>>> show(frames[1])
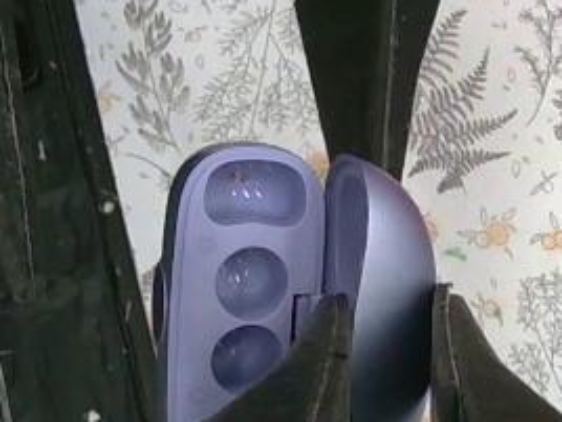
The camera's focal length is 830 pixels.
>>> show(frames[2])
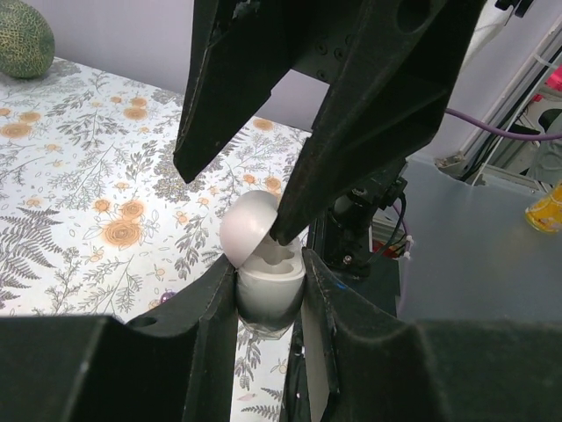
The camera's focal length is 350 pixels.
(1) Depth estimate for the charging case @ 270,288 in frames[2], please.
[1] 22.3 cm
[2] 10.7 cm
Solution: [2]
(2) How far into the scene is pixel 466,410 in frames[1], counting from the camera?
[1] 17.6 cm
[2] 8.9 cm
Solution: [2]
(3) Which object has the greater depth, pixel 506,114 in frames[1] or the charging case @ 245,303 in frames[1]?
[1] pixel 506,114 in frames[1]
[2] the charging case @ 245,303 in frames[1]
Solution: [1]
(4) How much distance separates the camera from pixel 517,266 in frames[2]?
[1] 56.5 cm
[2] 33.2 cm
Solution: [1]
